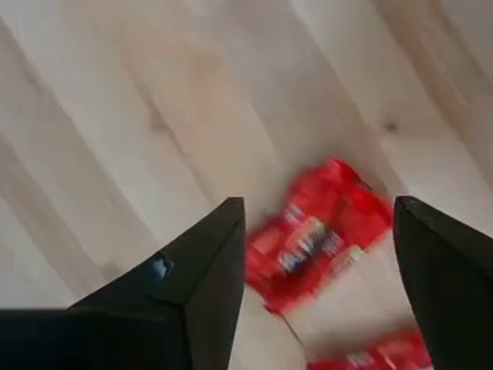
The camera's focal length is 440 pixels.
How far ahead of your fingertips is the red wrapper near (312, 236), counting only the way the gripper faces (cm)? Looks like 8.6 cm.
